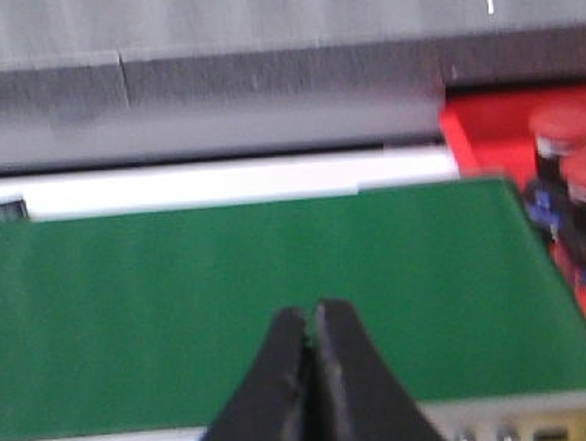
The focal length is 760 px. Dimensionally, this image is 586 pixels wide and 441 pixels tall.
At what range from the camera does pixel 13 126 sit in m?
0.558

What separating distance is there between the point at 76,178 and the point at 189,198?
99 mm

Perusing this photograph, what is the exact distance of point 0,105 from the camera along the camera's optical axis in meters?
0.535

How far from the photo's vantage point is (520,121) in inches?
21.21

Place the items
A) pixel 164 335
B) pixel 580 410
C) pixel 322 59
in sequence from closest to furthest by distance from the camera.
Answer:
pixel 580 410 → pixel 164 335 → pixel 322 59

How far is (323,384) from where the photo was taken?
9.4 cm

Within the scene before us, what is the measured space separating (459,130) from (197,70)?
0.605 ft

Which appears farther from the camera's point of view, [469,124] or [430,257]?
[469,124]

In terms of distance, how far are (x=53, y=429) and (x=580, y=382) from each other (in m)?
0.174

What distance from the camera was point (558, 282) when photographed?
0.302 meters

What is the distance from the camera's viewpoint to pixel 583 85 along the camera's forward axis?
0.527 metres

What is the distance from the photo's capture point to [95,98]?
53.0cm

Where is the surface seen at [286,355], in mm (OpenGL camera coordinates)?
(-1, -17, -98)

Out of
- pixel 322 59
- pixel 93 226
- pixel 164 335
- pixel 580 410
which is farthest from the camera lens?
pixel 322 59

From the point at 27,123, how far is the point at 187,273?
0.282 m

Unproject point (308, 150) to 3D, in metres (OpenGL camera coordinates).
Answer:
(0.012, 0.052, -0.571)

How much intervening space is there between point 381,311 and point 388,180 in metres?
0.238

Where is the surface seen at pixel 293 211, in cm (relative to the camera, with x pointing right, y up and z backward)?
(0.0, 0.5, -36.7)

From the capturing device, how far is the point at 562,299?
0.962 ft

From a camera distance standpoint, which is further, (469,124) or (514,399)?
(469,124)

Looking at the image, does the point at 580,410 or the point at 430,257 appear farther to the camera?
the point at 430,257

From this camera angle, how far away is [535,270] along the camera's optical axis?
310 mm

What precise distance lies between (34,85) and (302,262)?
288 mm
